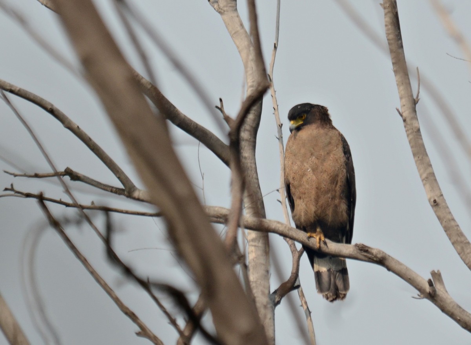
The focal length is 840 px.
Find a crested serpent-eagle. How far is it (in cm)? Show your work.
Pixel: (321, 190)
Edges: (308, 103), (335, 299)
Apparent size = √((335 − 308)² + (299 − 103)²) = 198 px
Real size ≈ 59.0 cm
Depth = focal length × real size / apparent size = 840 × 59.0 / 198 = 250.3 cm
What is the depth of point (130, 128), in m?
1.057
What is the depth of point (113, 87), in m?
1.059
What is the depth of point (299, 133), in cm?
255.6
